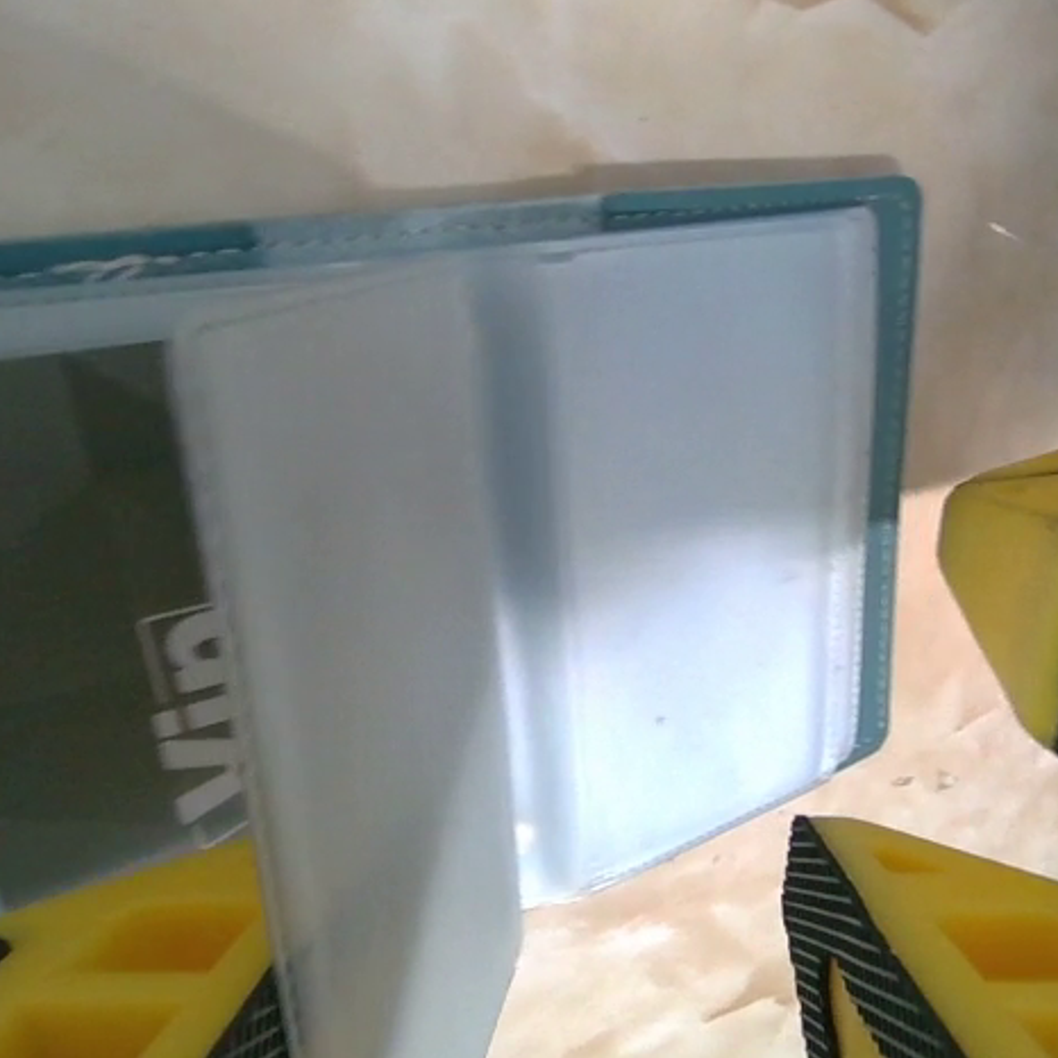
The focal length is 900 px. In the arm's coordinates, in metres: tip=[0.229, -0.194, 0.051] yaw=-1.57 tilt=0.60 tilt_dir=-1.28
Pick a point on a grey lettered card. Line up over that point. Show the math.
Grey lettered card: pixel (39, 568)
Going straight down, the gripper lands at: (497, 757)
Offset right in the image ≈ -0.045 m
Offset up in the image ≈ 0.031 m
Image right, in the arm's axes = (cos(yaw), sin(yaw)) = (cos(-1.57), sin(-1.57)) = (0.001, -1.000)
Image up, in the arm's axes = (-sin(yaw), cos(yaw)) = (1.000, 0.001)
Move = offset right × image right + offset up × image up = -0.045 × (0.001, -1.000) + 0.031 × (1.000, 0.001) = (0.031, 0.045) m
New position = tip + move = (0.229, -0.194) + (0.031, 0.045) = (0.260, -0.149) m
Distance to move = √(0.031² + 0.045²) = 0.055 m
Lined up already (within 0.02 m)? 0.055 ≥ 0.02, so no
